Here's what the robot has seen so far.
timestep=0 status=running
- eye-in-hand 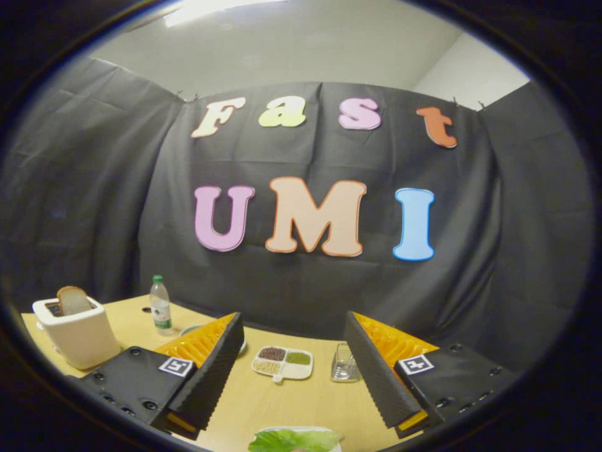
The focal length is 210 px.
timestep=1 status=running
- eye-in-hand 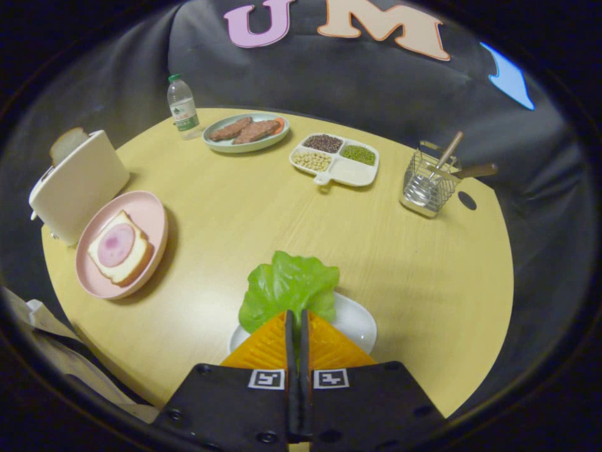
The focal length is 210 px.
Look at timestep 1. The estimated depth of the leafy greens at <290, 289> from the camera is 14.9 centimetres.
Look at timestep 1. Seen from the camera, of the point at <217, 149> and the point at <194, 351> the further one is the point at <217, 149>.
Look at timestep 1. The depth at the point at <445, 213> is 32.4 centimetres.
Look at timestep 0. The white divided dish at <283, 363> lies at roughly 43.5 centimetres from the camera.
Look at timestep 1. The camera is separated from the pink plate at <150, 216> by 26.5 centimetres.
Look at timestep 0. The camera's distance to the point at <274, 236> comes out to 75.4 centimetres.
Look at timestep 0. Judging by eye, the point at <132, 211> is 81.0 centimetres from the camera.
